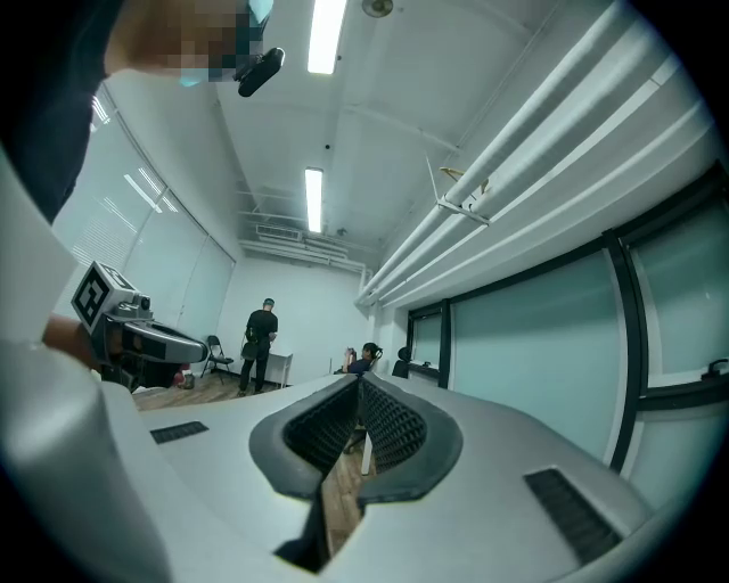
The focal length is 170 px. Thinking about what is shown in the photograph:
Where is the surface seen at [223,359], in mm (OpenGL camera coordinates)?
(-2528, -1265, -2455)

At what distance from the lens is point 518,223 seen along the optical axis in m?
0.887

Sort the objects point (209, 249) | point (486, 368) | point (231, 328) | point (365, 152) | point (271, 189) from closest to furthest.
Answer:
1. point (486, 368)
2. point (365, 152)
3. point (209, 249)
4. point (271, 189)
5. point (231, 328)

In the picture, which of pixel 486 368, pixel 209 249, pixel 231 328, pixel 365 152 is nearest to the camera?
pixel 486 368

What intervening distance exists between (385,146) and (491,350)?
247.8 centimetres

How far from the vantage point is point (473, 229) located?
3.505 feet

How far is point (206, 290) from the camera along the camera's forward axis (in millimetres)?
2381

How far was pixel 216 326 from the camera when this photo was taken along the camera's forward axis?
2.771 m

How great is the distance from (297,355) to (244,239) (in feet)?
9.297

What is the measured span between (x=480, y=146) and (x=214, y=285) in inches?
169.41

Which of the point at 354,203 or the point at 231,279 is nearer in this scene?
the point at 354,203

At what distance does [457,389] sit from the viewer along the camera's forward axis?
159.4cm

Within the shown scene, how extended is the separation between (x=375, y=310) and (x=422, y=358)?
1386 millimetres

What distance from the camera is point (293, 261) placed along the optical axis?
3.785 m

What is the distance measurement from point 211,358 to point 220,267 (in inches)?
66.23

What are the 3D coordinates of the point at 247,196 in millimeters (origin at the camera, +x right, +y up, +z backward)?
(-2396, 1904, -2881)

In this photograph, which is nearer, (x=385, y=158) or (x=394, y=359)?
(x=385, y=158)

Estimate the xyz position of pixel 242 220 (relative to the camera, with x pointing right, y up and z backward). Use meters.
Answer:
(-2.618, 1.471, -3.079)

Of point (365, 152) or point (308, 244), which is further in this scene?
point (308, 244)

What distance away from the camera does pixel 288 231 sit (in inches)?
127.47

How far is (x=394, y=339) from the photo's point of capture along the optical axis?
2723mm

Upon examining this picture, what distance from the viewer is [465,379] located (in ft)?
4.995

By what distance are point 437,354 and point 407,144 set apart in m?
2.627
